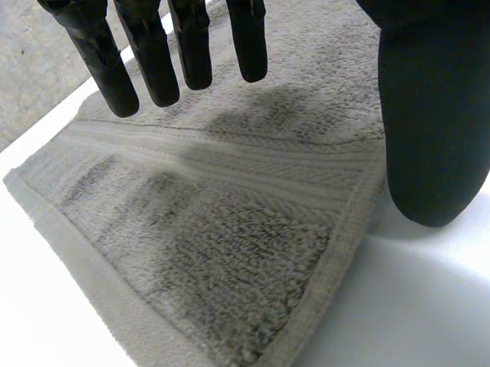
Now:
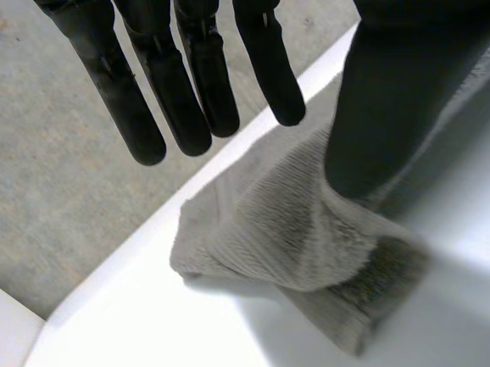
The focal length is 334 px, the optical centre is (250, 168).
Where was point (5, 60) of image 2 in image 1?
out of view
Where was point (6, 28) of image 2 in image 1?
out of view
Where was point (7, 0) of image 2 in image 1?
out of view
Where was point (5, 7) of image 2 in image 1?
out of view
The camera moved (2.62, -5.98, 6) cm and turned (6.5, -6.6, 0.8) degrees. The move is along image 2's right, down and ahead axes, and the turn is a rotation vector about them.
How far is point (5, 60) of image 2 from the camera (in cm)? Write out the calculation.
Match in image 1: out of view, so can't triangulate
Depth by eye ≈ 54.9 cm
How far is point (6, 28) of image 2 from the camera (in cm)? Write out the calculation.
Match in image 1: out of view, so can't triangulate
Depth by eye ≈ 54.5 cm
